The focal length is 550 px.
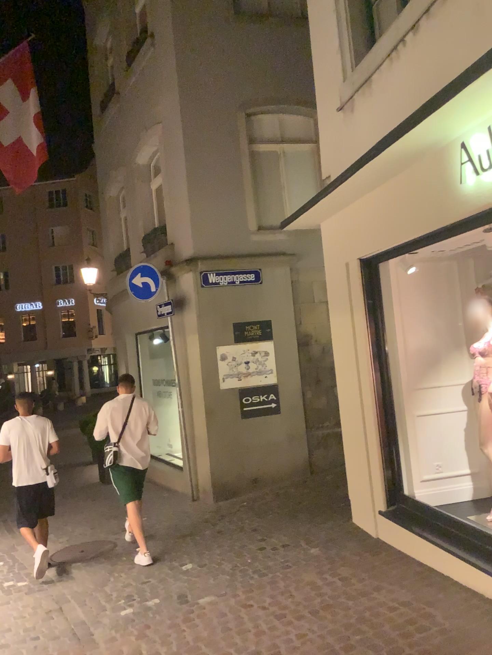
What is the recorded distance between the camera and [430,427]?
4.83m

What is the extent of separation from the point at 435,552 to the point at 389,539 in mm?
636

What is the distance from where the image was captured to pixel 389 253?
13.9 ft

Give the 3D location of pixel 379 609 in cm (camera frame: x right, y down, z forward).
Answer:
(87, 188, 355)

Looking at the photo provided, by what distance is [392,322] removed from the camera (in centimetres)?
489

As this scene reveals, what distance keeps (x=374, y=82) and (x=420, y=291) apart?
180 centimetres

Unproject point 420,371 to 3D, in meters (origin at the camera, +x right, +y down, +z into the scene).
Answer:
(1.56, 0.45, 4.86)

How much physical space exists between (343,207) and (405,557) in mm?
2903

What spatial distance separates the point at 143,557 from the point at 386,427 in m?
2.52

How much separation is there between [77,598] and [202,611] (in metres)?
1.16

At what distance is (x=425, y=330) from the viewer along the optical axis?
15.9ft

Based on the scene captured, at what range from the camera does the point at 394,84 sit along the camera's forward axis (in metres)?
4.06

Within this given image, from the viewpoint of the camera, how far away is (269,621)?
142 inches

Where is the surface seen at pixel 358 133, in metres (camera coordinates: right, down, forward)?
(0.97, -1.60, 4.66)

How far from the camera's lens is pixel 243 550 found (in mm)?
4988

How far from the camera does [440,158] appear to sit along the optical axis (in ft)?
11.4

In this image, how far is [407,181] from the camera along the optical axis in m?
3.89
